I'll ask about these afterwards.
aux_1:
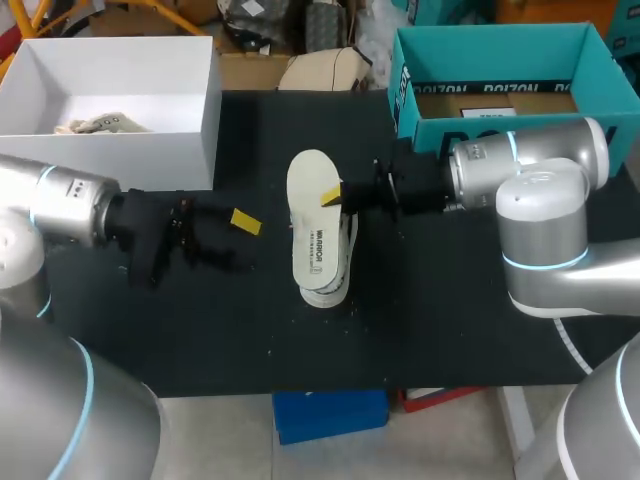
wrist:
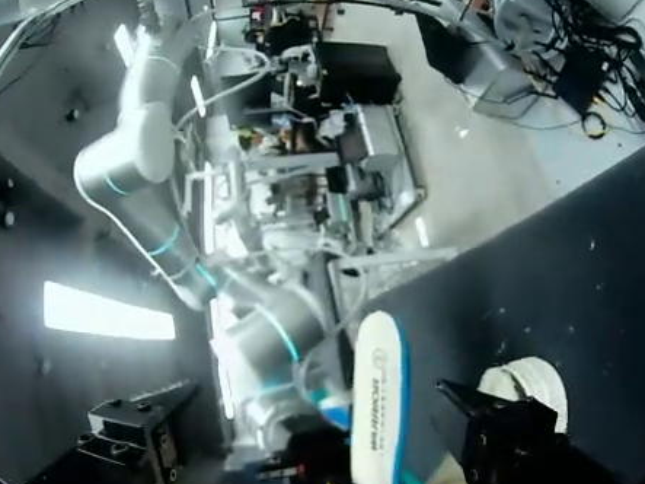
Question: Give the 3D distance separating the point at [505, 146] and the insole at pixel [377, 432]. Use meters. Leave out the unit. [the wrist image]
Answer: 1.27

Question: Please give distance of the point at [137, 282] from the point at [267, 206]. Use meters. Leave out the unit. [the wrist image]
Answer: 2.06

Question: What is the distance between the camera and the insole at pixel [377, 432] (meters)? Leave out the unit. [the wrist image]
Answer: 0.17

